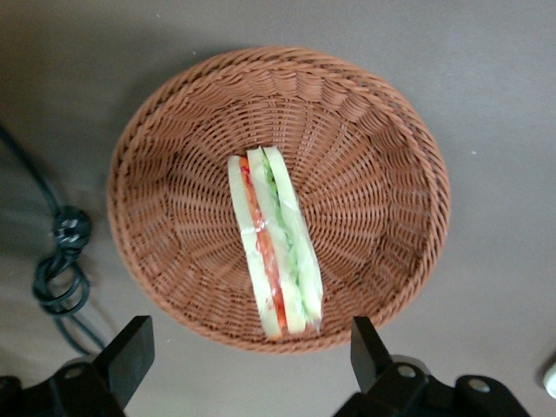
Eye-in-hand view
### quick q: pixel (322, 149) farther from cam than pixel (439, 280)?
No.

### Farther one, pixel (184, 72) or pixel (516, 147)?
Pixel (516, 147).

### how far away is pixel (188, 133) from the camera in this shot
Approx. 302 millimetres.

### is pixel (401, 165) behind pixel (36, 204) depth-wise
No.

